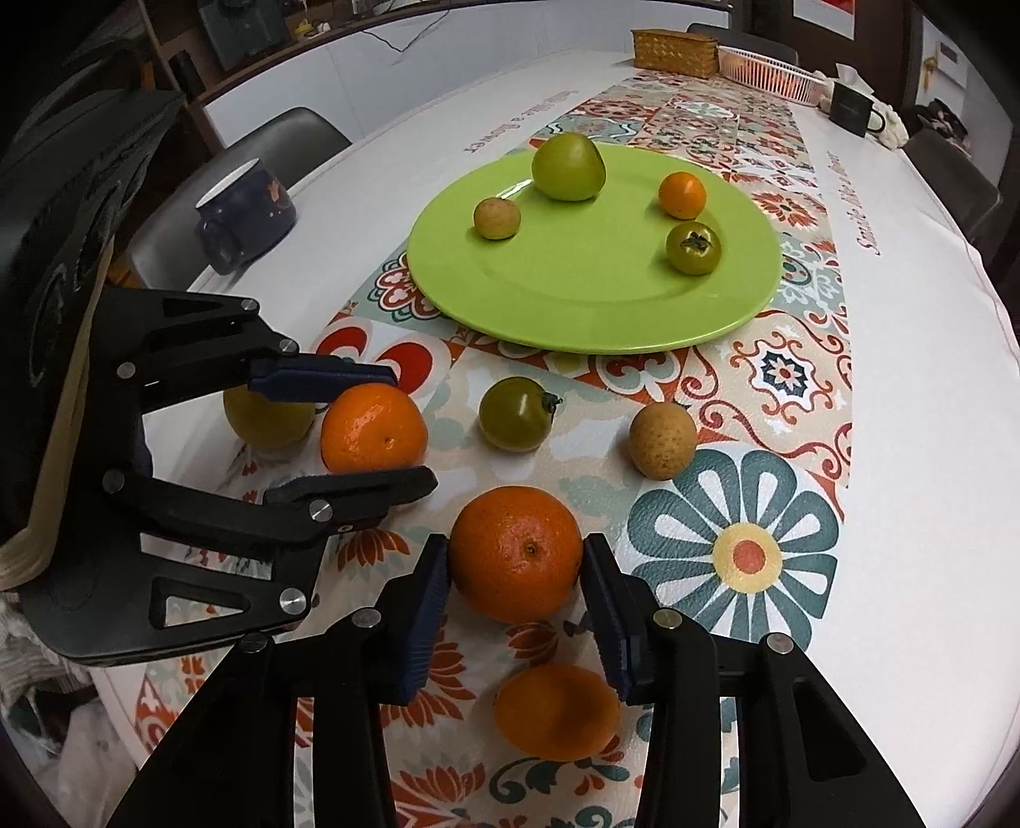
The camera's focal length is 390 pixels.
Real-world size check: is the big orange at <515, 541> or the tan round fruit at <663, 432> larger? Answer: The big orange.
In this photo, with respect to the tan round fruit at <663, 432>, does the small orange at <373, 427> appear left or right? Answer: Left.
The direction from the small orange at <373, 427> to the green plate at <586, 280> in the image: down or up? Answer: Up.
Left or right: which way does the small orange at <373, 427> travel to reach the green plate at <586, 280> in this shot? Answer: Right.
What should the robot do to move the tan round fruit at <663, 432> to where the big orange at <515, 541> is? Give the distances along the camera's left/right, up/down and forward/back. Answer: 2.0 in left, 1.1 in down and 1.0 in back.
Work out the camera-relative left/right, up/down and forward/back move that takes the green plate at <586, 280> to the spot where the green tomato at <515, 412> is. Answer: 1.4 in left, 2.8 in down and 1.9 in back.
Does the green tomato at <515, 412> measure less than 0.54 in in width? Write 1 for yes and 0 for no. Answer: 0
